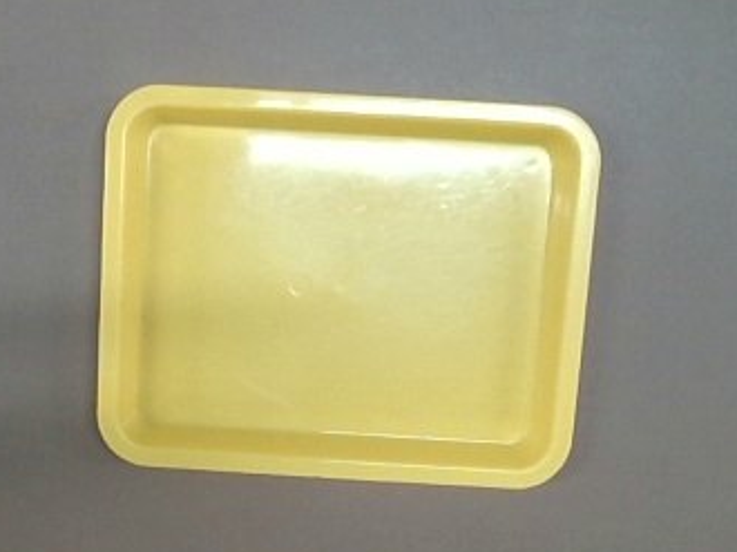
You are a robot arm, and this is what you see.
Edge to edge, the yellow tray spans 13.0 inches.
